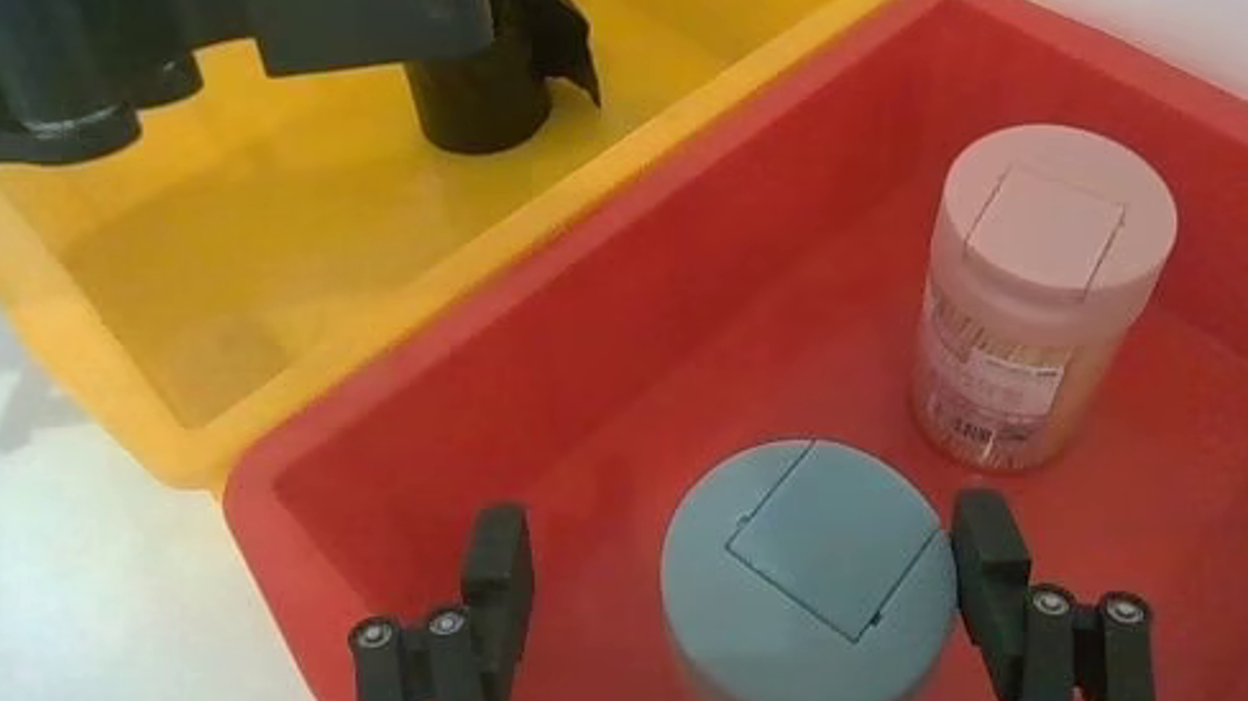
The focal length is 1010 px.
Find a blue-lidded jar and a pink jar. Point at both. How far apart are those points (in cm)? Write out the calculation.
Blue-lidded jar: pixel (804, 564), depth ~ 15.9 cm
Pink jar: pixel (1042, 292), depth ~ 20.6 cm
Gap across the image ~ 6.9 cm
Depth gap = 20.6 - 15.9 = 4.7 cm
Straight-line distance = sqrt(gap across the image**2 + depth gap**2) = sqrt(6.9**2 + 4.7**2) = 8.3 cm
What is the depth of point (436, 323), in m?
0.218
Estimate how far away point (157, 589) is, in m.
0.259
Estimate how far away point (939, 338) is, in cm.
23.9
